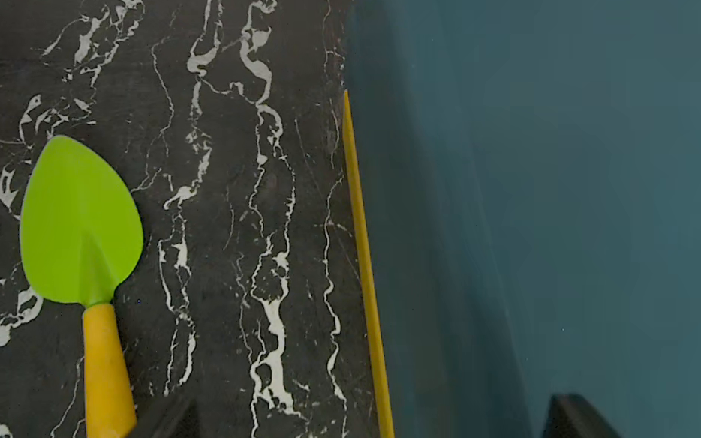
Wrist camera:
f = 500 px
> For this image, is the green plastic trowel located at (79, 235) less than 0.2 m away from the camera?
no
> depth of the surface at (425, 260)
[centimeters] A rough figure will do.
13 cm
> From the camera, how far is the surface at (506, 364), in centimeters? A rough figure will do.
12 cm
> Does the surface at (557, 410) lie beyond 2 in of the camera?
yes
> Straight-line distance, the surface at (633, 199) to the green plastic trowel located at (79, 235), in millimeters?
322 mm
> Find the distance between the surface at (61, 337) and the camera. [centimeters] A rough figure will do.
33 cm
